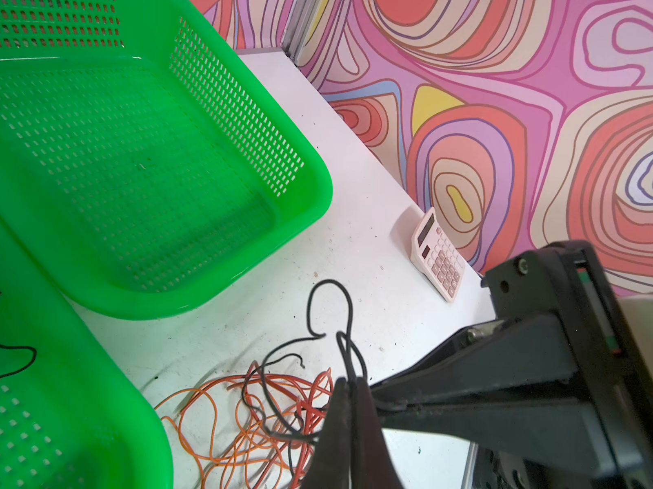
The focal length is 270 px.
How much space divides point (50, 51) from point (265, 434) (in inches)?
18.43

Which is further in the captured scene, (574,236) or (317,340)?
(574,236)

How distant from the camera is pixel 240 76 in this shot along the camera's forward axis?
0.36 meters

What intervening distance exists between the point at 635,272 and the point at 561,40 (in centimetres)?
41.0

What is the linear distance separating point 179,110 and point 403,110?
1.387 ft

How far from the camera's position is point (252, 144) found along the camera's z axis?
0.39m

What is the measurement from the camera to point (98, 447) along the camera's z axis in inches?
8.64

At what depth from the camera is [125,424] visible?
0.559 feet

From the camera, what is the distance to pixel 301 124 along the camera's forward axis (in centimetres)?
52.6

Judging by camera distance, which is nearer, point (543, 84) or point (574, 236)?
point (543, 84)

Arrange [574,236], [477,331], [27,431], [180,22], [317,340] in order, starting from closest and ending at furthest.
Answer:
1. [477,331]
2. [27,431]
3. [317,340]
4. [180,22]
5. [574,236]

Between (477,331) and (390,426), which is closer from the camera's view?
(390,426)

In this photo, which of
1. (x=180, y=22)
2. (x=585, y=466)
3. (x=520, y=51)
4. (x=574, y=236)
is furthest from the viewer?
(x=574, y=236)

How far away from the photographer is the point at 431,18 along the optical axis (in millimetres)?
471

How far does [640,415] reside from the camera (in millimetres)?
86

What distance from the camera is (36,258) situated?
185 mm

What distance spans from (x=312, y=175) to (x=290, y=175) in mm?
38

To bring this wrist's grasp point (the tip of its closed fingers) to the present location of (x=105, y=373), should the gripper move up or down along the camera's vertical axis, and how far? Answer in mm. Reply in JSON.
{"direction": "down", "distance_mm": 22}

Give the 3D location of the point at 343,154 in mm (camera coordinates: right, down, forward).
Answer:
(36, -169, 544)

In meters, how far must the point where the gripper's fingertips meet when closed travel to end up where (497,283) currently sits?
0.10

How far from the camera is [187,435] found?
25.6 centimetres

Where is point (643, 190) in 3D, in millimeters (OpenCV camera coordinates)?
(520, -83, 406)

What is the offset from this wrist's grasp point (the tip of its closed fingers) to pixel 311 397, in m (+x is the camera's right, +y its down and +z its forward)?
(-0.022, 0.110, 0.214)

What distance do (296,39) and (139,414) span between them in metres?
0.71

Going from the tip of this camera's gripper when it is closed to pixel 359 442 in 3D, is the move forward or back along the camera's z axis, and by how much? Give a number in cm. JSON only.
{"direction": "back", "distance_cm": 2.8}

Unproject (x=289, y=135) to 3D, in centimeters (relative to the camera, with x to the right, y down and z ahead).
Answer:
(-4.5, -13.1, 35.4)

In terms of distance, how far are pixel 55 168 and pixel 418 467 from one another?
1.685ft
